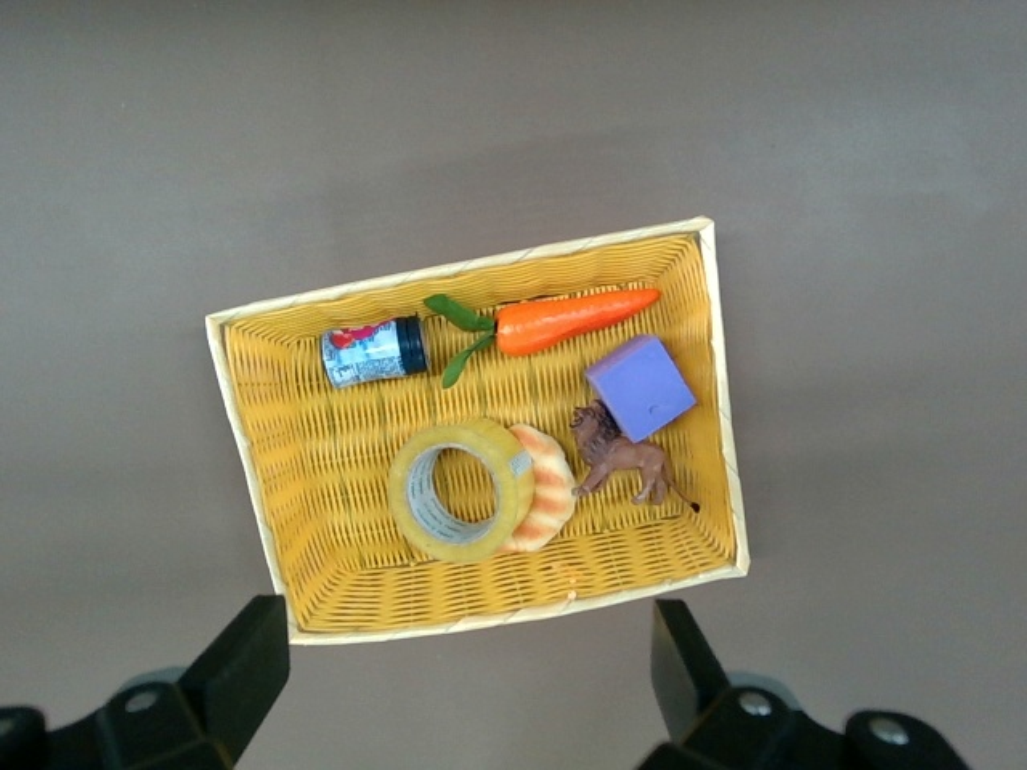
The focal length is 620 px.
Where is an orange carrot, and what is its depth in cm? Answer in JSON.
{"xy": [530, 328], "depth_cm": 50.0}
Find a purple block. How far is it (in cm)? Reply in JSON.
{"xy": [639, 384], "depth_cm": 48.4}
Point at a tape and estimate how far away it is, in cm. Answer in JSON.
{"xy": [434, 530], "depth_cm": 50.7}
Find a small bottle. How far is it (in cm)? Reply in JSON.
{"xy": [382, 352], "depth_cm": 48.4}
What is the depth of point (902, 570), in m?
0.567
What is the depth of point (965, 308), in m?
0.536
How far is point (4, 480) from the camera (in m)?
0.546
